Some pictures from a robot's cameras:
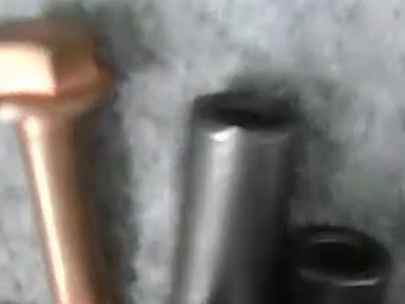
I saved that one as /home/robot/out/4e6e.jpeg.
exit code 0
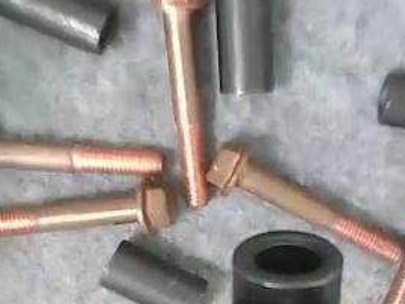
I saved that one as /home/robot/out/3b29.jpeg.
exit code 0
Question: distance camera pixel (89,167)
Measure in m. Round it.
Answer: ~0.24 metres.

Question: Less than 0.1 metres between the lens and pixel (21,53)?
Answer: No.

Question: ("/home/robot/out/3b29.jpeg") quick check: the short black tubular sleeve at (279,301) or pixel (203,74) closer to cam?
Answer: The short black tubular sleeve at (279,301).

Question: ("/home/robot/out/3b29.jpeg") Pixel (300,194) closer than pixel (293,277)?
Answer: No.

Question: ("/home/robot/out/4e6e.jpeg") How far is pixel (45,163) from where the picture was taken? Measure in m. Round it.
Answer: ~0.11 metres.

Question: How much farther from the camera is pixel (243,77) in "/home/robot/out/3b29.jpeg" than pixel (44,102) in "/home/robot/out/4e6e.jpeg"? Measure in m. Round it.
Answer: 0.12 metres.

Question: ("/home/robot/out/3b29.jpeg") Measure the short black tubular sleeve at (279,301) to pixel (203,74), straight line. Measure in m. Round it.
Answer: ~0.14 metres.

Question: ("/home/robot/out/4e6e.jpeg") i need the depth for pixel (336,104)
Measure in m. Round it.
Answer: ~0.11 metres.

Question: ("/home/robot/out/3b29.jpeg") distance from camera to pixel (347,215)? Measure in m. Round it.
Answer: ~0.24 metres.

